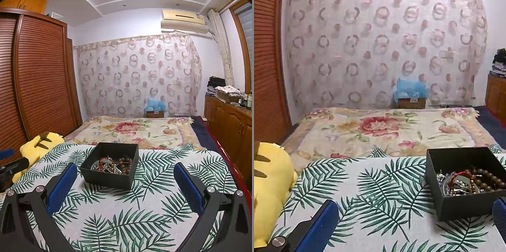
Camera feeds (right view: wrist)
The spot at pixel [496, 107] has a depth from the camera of 75 in.
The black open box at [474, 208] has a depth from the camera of 10 in.
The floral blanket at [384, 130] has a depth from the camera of 48 in.
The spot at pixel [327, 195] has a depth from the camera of 13 in.
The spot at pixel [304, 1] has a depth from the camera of 68 in.
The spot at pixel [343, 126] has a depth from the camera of 50 in.
